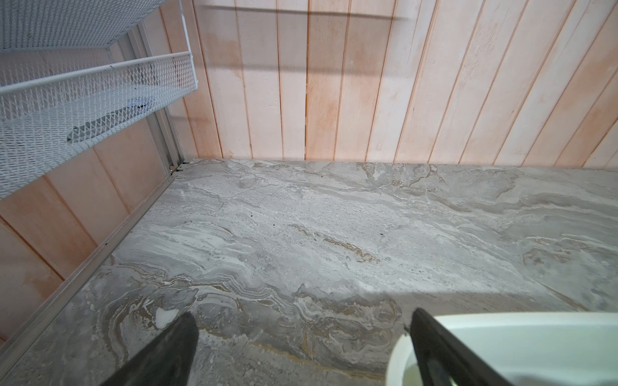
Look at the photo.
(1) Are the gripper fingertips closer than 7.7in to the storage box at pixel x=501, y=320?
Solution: yes
